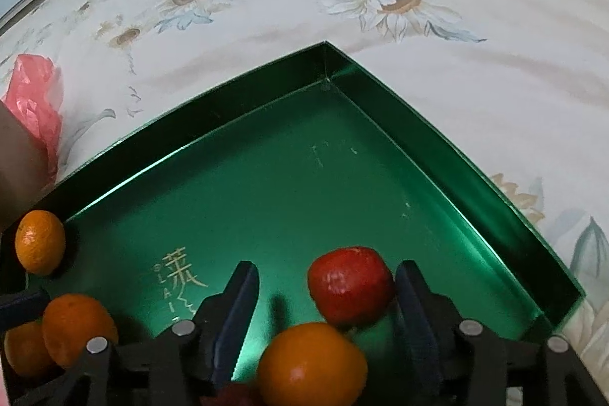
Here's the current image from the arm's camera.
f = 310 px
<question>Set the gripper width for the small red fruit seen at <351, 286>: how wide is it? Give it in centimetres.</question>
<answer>Maybe 3.0 cm.</answer>
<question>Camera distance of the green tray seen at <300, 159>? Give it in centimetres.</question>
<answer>I'd say 18.4 cm.</answer>
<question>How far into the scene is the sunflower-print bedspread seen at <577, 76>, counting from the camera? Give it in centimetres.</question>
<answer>Somewhere near 19.1 cm.</answer>
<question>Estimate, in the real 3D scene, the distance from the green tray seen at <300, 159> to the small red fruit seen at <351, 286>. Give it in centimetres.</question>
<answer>Around 9.9 cm.</answer>
